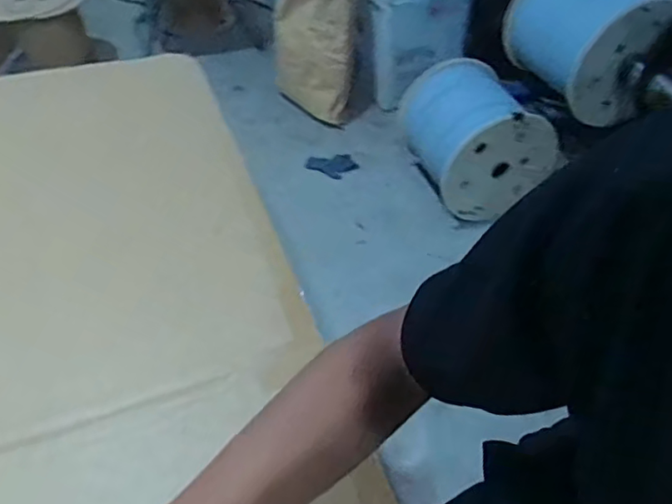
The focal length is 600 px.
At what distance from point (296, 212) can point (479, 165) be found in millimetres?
523

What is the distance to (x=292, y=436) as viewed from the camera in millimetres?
374

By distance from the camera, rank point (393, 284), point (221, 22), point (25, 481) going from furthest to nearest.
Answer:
point (221, 22), point (393, 284), point (25, 481)

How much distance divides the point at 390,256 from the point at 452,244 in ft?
0.61

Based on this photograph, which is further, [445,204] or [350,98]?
[350,98]

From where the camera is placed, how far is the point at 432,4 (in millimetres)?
2004

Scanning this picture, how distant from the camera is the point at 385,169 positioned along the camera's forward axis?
1.90 m

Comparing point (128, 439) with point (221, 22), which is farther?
point (221, 22)

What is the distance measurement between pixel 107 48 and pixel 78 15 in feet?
0.56

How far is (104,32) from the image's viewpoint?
232.6 cm

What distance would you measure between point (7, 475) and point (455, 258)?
4.428 ft

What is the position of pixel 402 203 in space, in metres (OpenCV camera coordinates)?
(0.197, -0.143, 1.775)

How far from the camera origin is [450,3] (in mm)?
2024

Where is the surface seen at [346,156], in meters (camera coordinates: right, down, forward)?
(0.036, -0.313, 1.961)

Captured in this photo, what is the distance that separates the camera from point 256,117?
2000mm

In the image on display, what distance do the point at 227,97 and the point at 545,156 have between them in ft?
3.46

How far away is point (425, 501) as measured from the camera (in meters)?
1.14

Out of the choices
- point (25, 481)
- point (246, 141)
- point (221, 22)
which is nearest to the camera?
point (25, 481)

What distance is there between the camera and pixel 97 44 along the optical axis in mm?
2304

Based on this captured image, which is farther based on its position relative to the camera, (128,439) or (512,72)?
(512,72)

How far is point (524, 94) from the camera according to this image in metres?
1.95

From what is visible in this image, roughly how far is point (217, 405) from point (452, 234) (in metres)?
1.29

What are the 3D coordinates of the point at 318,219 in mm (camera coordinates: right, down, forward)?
(-50, -94, 1738)
